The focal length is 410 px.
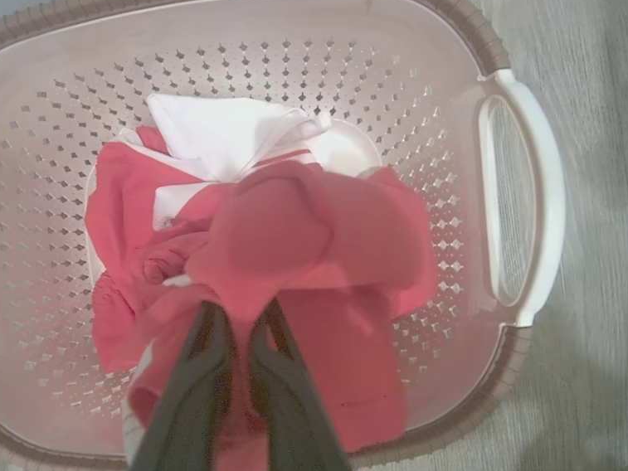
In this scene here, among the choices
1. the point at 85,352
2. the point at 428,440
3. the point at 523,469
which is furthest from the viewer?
the point at 523,469

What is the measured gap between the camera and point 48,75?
0.24 m

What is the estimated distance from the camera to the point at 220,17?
22.5cm

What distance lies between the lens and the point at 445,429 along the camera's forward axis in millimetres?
190

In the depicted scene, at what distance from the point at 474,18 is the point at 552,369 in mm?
306

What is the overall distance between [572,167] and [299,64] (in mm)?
257

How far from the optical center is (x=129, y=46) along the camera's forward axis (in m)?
0.24

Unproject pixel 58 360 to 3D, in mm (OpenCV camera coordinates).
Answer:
(-186, 90, 266)

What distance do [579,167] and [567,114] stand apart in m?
0.05

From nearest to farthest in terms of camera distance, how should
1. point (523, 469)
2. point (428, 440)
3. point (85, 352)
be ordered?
1. point (428, 440)
2. point (85, 352)
3. point (523, 469)

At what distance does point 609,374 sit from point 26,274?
19.37 inches

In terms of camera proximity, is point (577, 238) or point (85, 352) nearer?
point (85, 352)

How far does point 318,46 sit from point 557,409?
14.07 inches

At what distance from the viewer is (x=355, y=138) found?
31.9 cm

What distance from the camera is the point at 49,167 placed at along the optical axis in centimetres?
30.6

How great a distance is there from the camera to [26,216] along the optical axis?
0.29 m

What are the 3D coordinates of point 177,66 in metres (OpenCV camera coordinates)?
(-0.088, -0.110, 0.265)

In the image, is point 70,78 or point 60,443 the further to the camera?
point 70,78

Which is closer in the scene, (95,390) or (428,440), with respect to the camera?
(428,440)

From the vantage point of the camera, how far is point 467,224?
212mm

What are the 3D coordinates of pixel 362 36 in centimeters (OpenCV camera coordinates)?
(2.5, -10.7, 23.4)

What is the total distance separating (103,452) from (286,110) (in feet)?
0.83

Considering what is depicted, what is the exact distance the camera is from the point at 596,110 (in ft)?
1.25
